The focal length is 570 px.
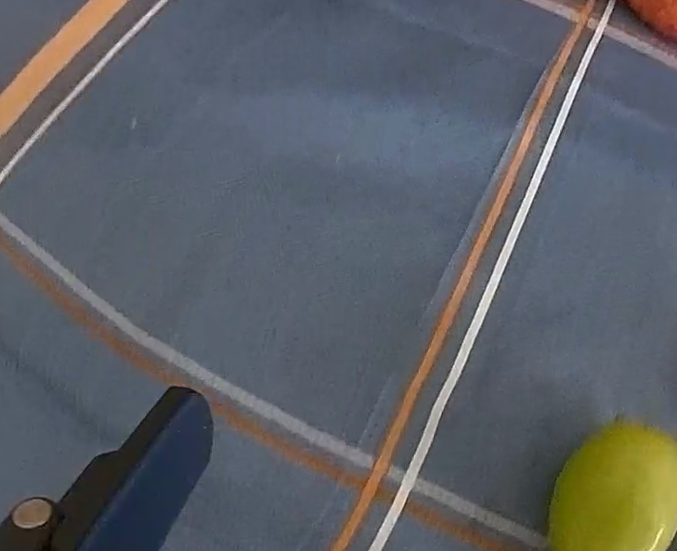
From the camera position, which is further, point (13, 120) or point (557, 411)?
point (13, 120)

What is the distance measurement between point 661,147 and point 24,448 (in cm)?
27.6

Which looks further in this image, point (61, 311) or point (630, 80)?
point (630, 80)

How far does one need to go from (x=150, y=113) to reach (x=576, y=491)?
212 millimetres

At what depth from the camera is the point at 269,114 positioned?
8.78 inches

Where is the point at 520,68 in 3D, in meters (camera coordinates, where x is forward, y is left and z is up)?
(0.226, -0.077, 0.090)

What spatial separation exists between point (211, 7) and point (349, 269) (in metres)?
0.153

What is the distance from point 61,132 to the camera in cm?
22.6

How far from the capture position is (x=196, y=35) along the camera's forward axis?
24.3cm

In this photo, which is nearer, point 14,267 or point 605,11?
point 14,267

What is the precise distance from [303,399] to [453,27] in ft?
0.569

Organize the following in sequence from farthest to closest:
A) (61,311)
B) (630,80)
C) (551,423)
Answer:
(630,80) → (61,311) → (551,423)

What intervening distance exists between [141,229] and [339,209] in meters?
0.075

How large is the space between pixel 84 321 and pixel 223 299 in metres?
0.054

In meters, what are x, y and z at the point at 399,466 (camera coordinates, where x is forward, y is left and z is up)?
(0.171, -0.017, -0.060)

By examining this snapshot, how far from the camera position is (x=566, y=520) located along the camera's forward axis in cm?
14.0

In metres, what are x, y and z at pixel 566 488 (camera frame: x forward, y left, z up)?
(0.144, -0.062, -0.062)

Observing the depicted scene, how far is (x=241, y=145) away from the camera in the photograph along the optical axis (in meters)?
0.218

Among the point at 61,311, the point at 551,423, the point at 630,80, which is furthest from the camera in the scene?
the point at 630,80

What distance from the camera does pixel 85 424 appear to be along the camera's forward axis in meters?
0.179

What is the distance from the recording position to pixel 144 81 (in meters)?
0.235

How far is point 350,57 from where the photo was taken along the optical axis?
23.3 cm

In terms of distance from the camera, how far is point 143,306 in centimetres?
19.5
